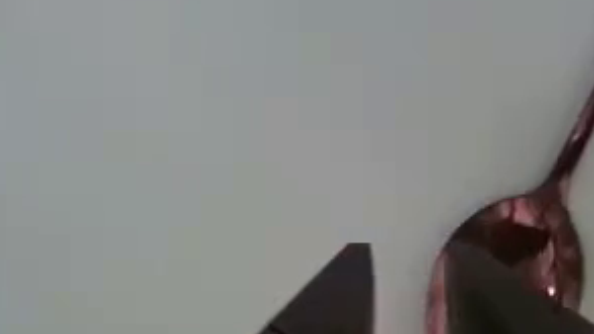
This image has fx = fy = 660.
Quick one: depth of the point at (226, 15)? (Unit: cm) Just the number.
23.1

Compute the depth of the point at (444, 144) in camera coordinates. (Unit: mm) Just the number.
195

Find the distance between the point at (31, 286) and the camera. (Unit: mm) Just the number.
281

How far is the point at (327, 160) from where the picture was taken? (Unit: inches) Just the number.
8.4

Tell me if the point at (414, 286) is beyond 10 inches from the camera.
No.

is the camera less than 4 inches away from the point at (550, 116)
No.

